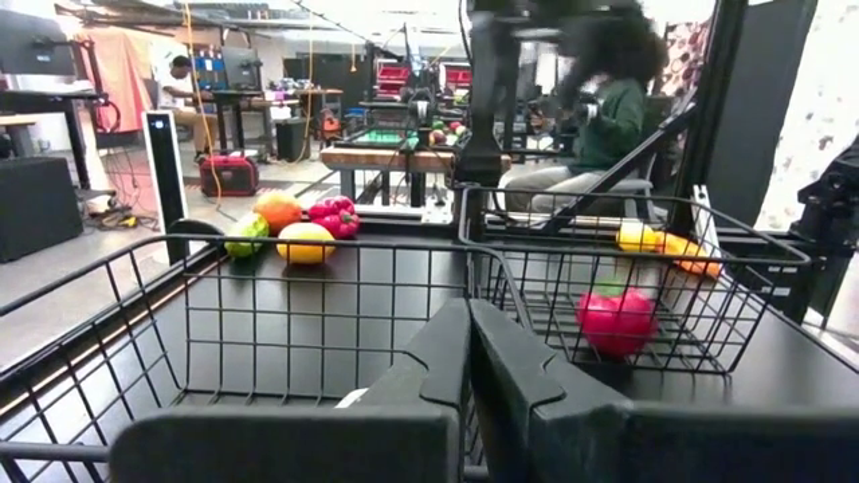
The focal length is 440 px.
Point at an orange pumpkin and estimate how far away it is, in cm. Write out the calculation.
Position in the image: (278, 208)
Opposite edges: (264, 217), (295, 199)
Size in the image = √((295 − 264)² + (217 − 199)²) = 36 px
True size ≈ 5.9 cm
Depth = focal length × true size ÷ size in the image = 440 × 5.9 ÷ 36 = 72.1 cm
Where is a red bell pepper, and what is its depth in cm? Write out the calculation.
Position in the image: (615, 309)
Opposite edges: (588, 340), (645, 297)
Size in the image = √((645 − 588)² + (340 − 297)²) = 71 px
True size ≈ 7.0 cm
Depth = focal length × true size ÷ size in the image = 440 × 7.0 ÷ 71 = 43.4 cm
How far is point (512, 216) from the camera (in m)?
0.807
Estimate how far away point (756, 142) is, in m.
3.082
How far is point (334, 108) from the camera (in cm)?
470.7
